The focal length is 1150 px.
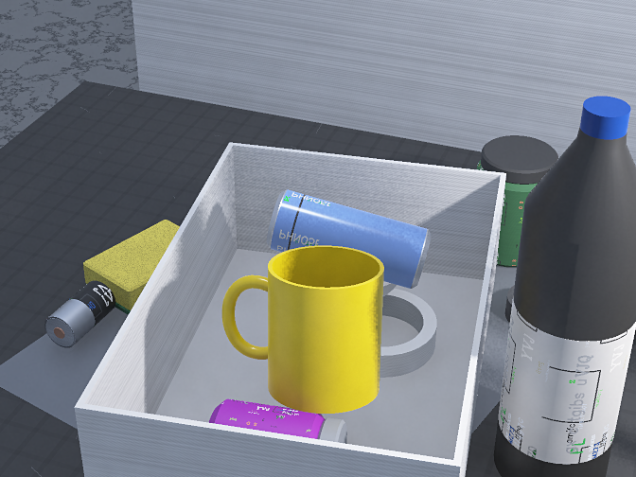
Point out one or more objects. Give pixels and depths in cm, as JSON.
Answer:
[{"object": "can", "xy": [349, 231], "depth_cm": 96.1}, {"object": "battery", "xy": [79, 314], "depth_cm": 101.0}, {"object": "bottle", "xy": [575, 304], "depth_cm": 76.6}, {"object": "mug", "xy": [317, 327], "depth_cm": 82.0}]

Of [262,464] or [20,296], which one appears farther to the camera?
[20,296]

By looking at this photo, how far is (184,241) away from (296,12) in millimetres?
609

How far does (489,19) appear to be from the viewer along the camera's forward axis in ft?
4.59

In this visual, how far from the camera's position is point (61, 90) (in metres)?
2.83

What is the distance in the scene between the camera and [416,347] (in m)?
0.98

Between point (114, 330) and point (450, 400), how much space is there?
30.9 cm

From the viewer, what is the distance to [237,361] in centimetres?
99.9

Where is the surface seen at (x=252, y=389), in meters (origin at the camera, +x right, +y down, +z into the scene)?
(-0.055, 0.127, 0.968)

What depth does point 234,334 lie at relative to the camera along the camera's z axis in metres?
0.88

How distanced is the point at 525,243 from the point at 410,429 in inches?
8.75

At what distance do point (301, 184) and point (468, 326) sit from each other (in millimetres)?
206

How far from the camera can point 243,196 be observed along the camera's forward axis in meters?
1.11

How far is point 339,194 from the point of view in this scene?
1.08 meters

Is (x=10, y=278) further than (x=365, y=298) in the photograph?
Yes

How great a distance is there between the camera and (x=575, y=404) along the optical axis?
0.81 m

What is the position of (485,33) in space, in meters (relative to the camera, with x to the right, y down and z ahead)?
(0.205, -0.252, 1.412)
